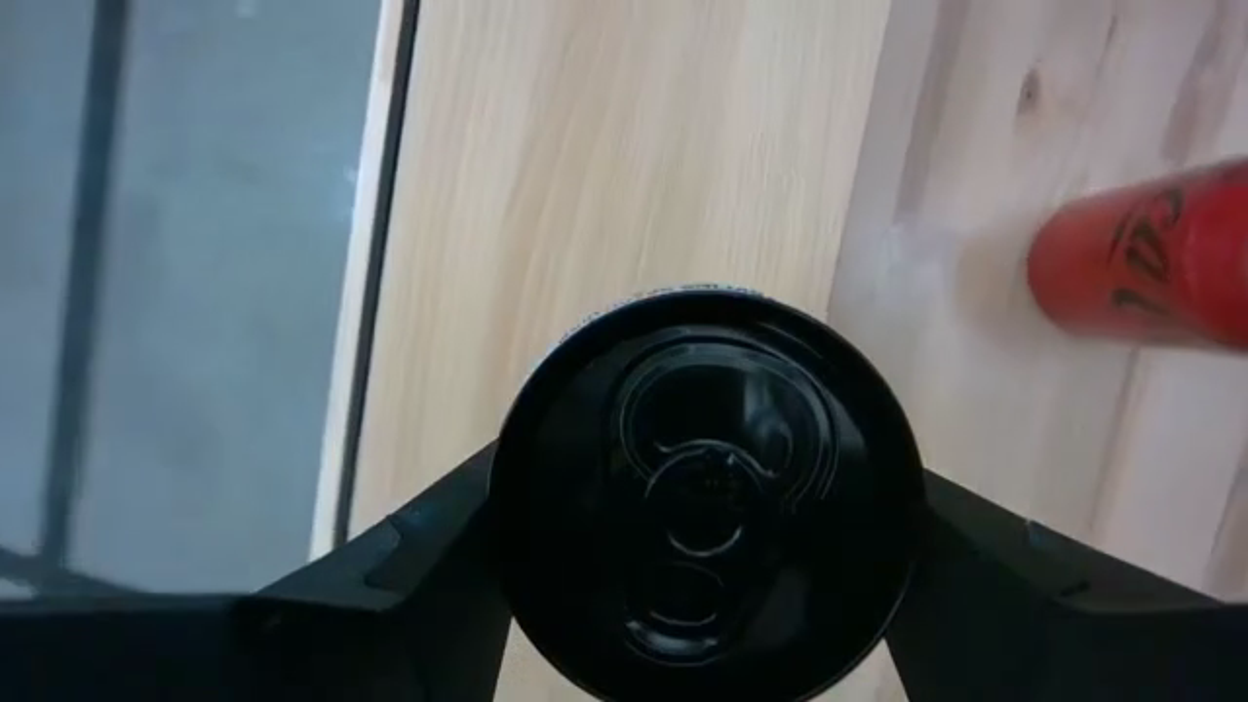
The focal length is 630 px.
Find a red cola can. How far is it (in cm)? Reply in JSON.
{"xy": [1137, 260], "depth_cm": 21.1}
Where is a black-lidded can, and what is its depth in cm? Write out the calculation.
Pixel: (708, 474)
Opposite edges: (490, 494), (921, 494)
Size in pixels = 921 - 490 = 431 px
Real size ≈ 5.6 cm
Depth = focal length * real size / size in pixels = 630 * 5.6 / 431 = 8.2 cm
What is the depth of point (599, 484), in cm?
8.2
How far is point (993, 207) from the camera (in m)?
0.293
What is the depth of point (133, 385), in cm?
128.9
